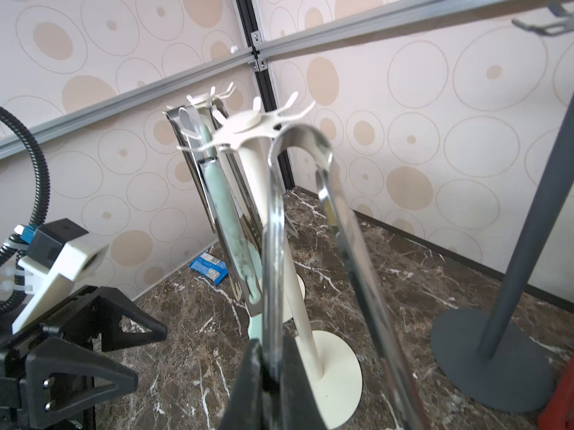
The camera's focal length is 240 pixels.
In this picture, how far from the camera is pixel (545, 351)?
roughly 377 millimetres
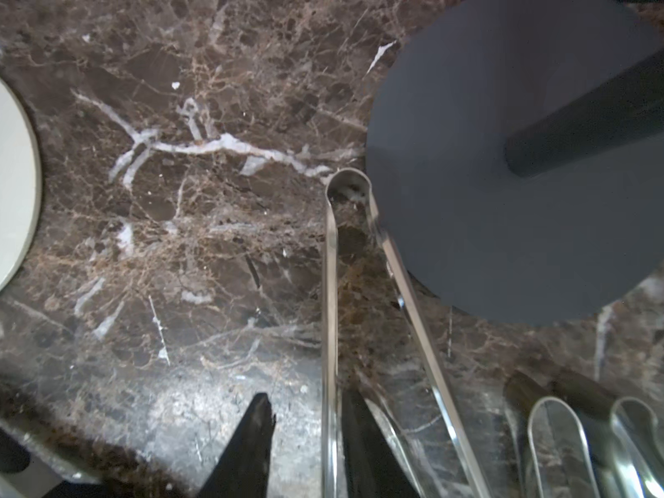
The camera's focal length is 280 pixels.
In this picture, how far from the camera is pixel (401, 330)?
roughly 135 millimetres
